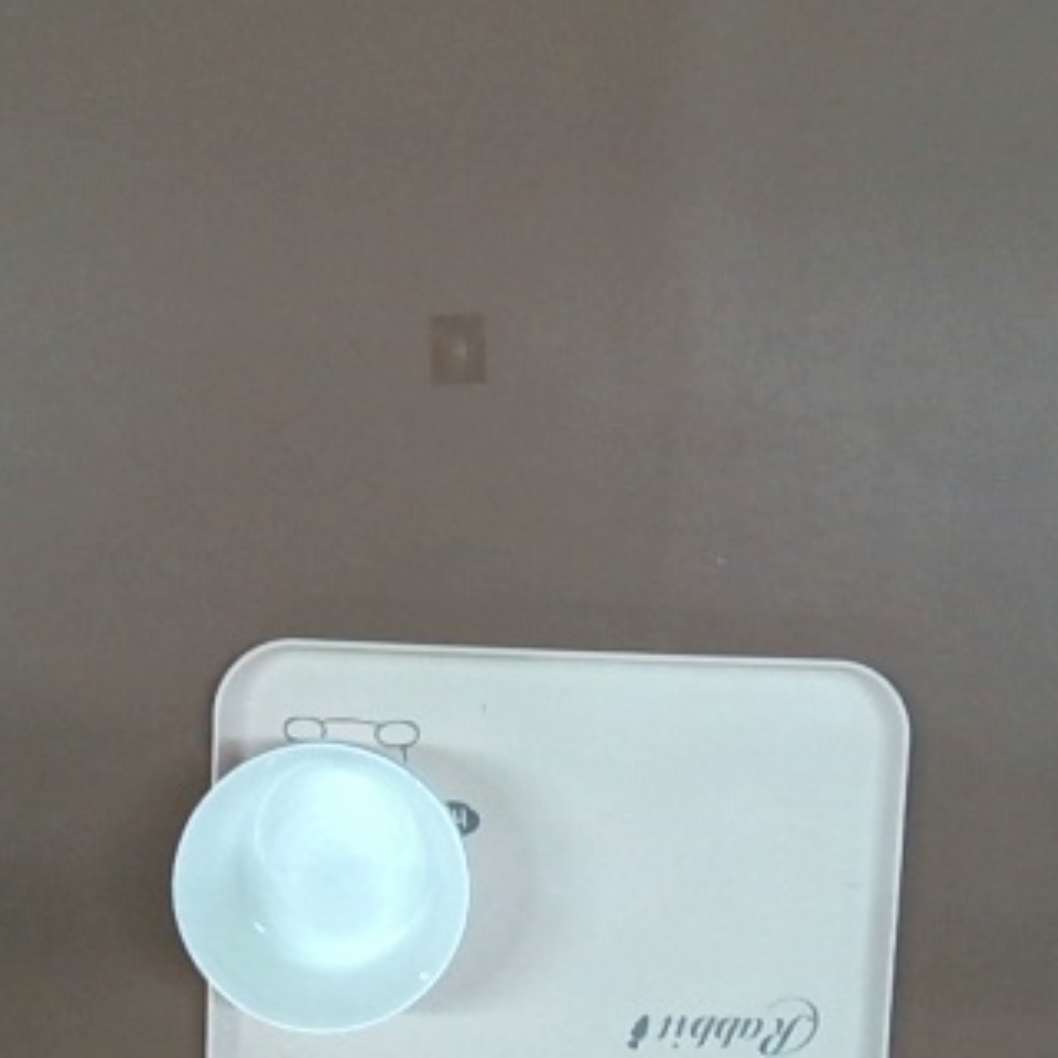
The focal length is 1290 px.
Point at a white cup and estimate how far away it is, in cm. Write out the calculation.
Pixel: (322, 897)
Endpoints: (173, 886), (467, 886)
Span in pixels = 467 − 173 = 294 px
Real span ≈ 11.9 cm
Distance from the camera = focal length × real span / span in pixels = 1290 × 11.9 / 294 = 52.2 cm
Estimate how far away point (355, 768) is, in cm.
53.8
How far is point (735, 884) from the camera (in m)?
0.576
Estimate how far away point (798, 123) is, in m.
0.550
